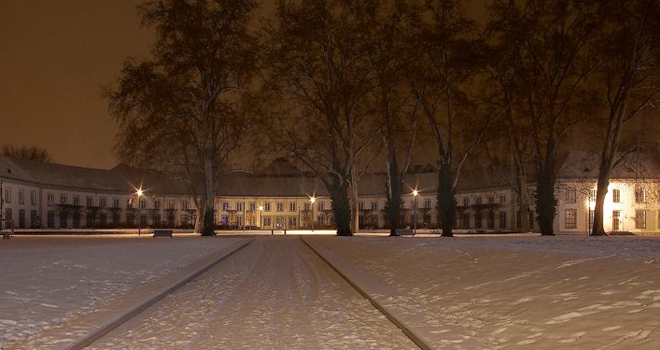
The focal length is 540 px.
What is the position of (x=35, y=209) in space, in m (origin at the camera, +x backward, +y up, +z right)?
(-64.36, -4.25, -36.37)

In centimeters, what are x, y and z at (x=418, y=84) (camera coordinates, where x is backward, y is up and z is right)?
(-3302, 549, 534)

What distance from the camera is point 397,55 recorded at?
31742mm

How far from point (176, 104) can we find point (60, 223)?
4202 centimetres

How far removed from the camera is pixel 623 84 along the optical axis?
27.6 meters

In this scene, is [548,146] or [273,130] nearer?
[548,146]

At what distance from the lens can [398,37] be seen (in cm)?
3202

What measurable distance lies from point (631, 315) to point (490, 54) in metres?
25.6

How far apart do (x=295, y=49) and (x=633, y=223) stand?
1555 inches

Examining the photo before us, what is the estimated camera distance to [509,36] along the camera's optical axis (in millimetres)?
29670

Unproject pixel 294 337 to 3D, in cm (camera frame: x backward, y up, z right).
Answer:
(-703, -213, -47)

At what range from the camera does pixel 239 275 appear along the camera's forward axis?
47.9 ft

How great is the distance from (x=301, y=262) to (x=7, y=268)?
30.8 feet

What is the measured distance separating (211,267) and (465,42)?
19.7m

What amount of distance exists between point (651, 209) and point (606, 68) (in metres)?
28.6

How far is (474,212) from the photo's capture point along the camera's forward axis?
231ft

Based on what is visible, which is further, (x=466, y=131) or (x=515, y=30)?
(x=466, y=131)

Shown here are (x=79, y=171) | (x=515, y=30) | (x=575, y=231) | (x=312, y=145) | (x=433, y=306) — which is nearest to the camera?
(x=433, y=306)

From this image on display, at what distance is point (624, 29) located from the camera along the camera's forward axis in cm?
2811

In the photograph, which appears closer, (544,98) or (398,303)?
(398,303)

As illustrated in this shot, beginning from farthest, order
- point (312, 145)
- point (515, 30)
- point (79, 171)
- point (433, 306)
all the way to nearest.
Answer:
point (79, 171) > point (312, 145) > point (515, 30) > point (433, 306)

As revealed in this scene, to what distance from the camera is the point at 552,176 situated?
31469 millimetres

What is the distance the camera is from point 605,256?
1005cm
